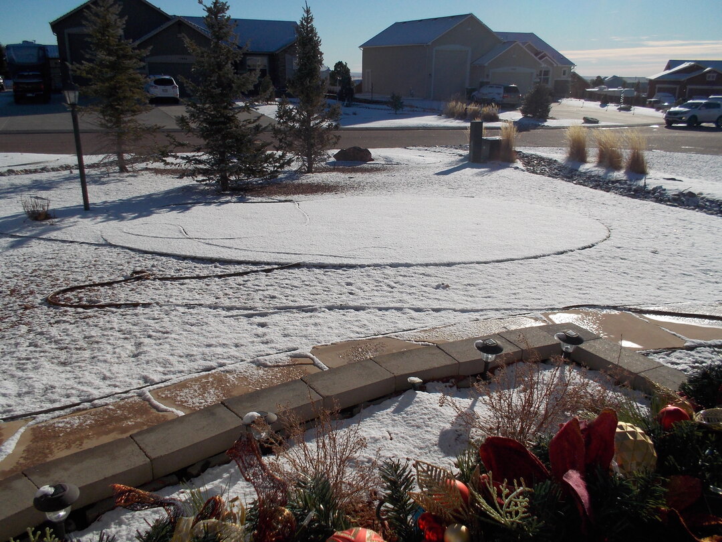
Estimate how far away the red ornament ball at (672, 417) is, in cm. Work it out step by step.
Edges: (658, 423), (686, 411)
Physical span ≈ 6.3 cm
Span in pixels = √((686 − 658)² + (423 − 411)²) = 30 px
Focal length ≈ 600 px
Distance = focal length × physical span ÷ span in pixels = 600 × 6.3 ÷ 30 = 126.0 cm
